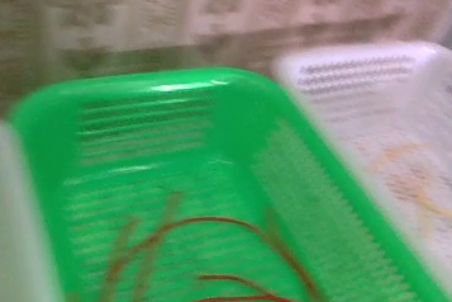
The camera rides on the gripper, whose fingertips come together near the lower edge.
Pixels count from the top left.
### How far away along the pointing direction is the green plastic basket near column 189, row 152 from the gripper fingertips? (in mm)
That'd be 374 mm.

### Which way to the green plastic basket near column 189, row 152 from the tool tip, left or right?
For the green plastic basket near column 189, row 152, it's left.

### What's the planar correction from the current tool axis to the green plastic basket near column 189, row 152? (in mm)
Move 15 mm left and 193 mm down.

